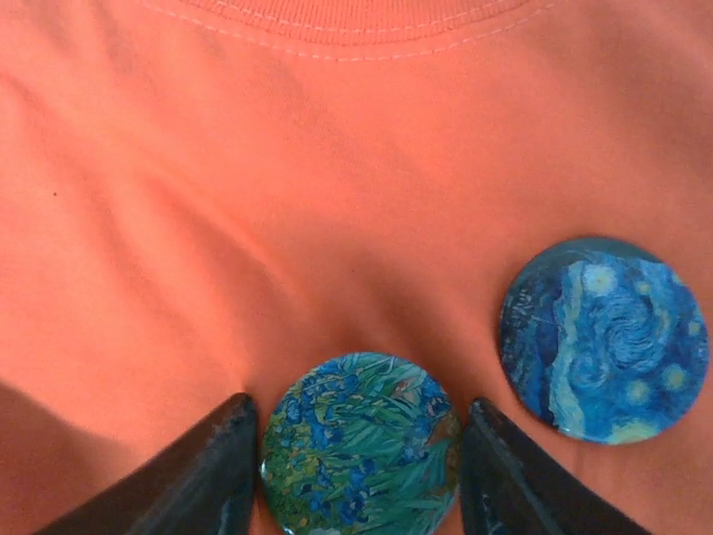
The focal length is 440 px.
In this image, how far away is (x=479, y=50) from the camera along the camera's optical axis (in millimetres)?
103

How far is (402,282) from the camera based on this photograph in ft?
0.322

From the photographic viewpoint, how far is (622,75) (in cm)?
10.2

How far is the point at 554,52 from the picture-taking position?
0.337 feet

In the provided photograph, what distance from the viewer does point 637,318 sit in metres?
0.092

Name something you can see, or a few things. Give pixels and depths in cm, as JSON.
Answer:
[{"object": "green-and-blue flower brooch", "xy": [359, 447], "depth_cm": 8.8}, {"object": "blue swirl brooch", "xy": [602, 340], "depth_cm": 9.2}]

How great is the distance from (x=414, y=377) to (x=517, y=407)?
0.025 meters

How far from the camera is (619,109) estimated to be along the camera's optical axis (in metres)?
0.101

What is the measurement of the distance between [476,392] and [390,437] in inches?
0.86

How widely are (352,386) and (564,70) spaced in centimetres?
8.8

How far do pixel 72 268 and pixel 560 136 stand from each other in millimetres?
117

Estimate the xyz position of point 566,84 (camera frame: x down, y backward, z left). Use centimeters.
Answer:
(-4.3, -10.2, -5.0)

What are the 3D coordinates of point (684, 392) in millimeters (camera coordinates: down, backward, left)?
(27, -90, -69)

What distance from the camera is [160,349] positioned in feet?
0.320

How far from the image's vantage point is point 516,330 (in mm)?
93
